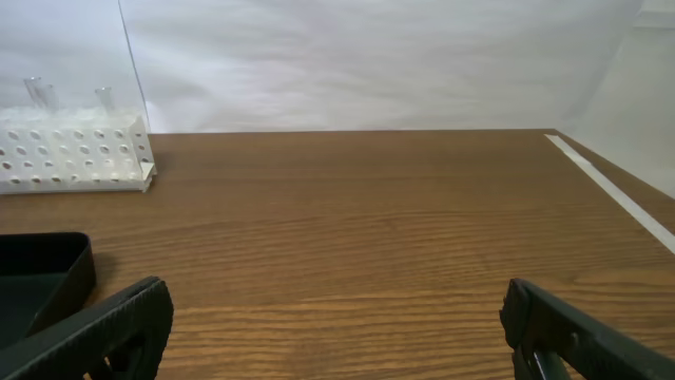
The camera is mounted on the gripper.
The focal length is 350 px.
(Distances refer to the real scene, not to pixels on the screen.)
<question>How far off is pixel (259, 158) from pixel (110, 345)? No need to be exact.</question>
<answer>About 0.47 m.</answer>
<question>Is pixel (179, 333) set back farther from the camera than pixel (152, 58)? (yes/no)</question>
<answer>no</answer>
<question>i need the depth for pixel (674, 210)
No need to be exact.</question>
<answer>Looks like 0.47 m.</answer>
<question>I want to know how far pixel (265, 357) is from the camera. No need to be exact.</question>
<answer>The camera is 0.26 m from pixel (265, 357).</answer>
<question>Along the viewing direction, how far away is pixel (259, 158)? No need to be exact.</question>
<answer>Pixel (259, 158) sits about 0.53 m away.</answer>
